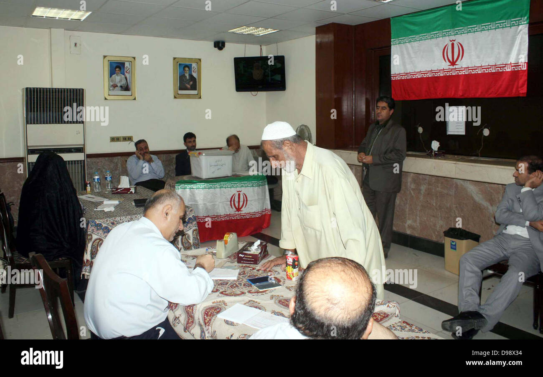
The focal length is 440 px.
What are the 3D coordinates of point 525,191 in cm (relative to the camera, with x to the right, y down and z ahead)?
(203, 3, 350)

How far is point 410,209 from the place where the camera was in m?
5.54

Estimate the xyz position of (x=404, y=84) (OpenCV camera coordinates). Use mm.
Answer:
(1757, -1375, 5758)

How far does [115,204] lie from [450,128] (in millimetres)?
4045

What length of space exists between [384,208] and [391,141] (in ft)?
2.59

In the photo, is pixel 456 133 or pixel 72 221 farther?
pixel 456 133

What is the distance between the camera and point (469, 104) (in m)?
5.28

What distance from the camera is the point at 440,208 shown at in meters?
5.18

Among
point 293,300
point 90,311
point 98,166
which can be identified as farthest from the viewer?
point 98,166

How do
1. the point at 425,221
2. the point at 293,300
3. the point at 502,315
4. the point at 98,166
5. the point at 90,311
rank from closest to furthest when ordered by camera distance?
the point at 293,300, the point at 90,311, the point at 502,315, the point at 425,221, the point at 98,166

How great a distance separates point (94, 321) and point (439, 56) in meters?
4.81

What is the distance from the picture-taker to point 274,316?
195 cm

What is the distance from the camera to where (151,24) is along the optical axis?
6.22 metres

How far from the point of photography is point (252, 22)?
618 cm

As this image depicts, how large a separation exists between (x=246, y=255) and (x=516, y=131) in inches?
148

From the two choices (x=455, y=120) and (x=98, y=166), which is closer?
(x=455, y=120)

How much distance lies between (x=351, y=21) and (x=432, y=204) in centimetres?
283

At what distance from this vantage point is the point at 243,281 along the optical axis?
2367mm

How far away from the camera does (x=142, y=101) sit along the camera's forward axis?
7223mm

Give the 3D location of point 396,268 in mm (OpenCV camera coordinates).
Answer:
(1355, 872, 4754)

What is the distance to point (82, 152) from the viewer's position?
634 centimetres

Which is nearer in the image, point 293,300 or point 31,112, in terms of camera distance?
point 293,300

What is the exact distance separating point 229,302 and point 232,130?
633 cm
